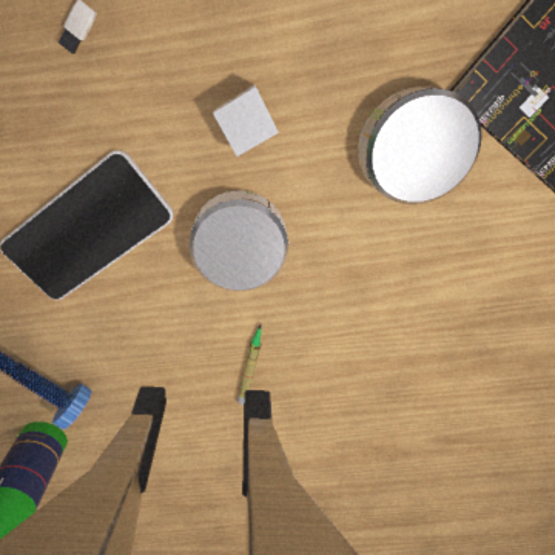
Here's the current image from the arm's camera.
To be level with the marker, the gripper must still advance 0.246 m.
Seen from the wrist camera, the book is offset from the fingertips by 0.238 m right.
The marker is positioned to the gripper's right.
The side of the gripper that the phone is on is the left.
